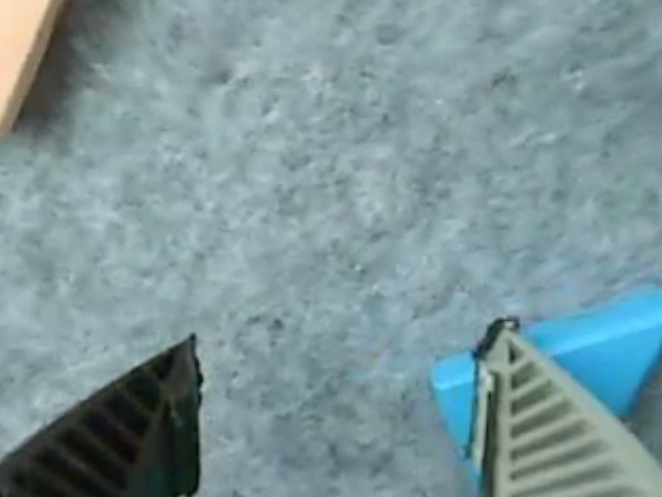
Question: Where in the image can you see the small blue triangle?
Answer: (614, 341)

Question: Give the 3D distance separating the spot at pixel (326, 104) and the spot at pixel (574, 176). In centimeters, please. Use a full sentence.
Answer: The spot at pixel (574, 176) lies at a distance from the spot at pixel (326, 104) of about 3.3 centimeters.

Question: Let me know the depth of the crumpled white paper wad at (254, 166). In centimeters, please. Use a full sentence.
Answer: I can't find the crumpled white paper wad in this picture.

Question: How far is the spot at pixel (155, 347) located from the spot at pixel (455, 45) (centimeters)? Use a full sentence.
Answer: From the spot at pixel (155, 347) to the spot at pixel (455, 45) it is 5.7 centimeters.

